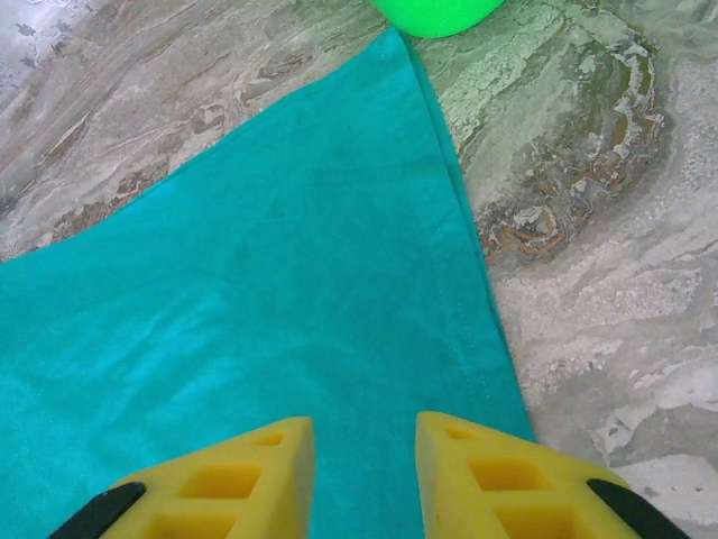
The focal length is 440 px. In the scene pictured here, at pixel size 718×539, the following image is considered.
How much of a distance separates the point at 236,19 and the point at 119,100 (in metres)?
0.116

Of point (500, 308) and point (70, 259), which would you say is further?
point (70, 259)

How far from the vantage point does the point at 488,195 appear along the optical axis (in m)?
0.189

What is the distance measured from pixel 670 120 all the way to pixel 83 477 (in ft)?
1.098

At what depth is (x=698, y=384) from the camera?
0.465ft

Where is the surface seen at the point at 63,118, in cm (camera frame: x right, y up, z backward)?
(-25.3, 12.9, -36.9)

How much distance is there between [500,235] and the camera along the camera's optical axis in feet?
0.598

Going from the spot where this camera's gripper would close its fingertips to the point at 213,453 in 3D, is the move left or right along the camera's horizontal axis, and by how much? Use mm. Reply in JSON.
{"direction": "left", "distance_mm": 26}

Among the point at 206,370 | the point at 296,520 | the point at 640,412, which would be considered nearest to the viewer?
the point at 296,520

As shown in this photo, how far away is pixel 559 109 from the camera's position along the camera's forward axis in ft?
0.609

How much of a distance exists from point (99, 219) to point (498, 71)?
277 mm

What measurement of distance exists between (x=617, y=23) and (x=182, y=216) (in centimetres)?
24.6

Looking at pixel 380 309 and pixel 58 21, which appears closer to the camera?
pixel 380 309

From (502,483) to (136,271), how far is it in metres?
0.262

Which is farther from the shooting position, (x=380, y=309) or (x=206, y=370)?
(x=206, y=370)

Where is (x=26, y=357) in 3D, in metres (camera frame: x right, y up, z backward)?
(-0.228, -0.060, -0.296)

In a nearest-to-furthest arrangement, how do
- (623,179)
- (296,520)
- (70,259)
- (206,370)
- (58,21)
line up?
(296,520) < (623,179) < (206,370) < (70,259) < (58,21)

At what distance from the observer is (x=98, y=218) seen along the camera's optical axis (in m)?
0.309

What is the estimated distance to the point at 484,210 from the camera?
18.8 cm

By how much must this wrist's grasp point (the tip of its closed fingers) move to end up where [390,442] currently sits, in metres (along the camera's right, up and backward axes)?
(0.011, -0.035, -0.084)

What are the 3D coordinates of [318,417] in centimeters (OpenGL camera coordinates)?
(-1.9, -6.5, -19.4)

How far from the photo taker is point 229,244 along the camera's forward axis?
0.803 ft

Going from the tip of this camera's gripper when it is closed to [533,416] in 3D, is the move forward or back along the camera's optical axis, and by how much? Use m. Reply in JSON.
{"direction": "forward", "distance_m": 0.067}

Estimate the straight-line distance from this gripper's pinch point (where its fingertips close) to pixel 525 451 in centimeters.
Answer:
3.4

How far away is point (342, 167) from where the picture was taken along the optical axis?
0.225 metres

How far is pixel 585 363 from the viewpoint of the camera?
15.7 cm

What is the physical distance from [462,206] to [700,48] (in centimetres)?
10.7
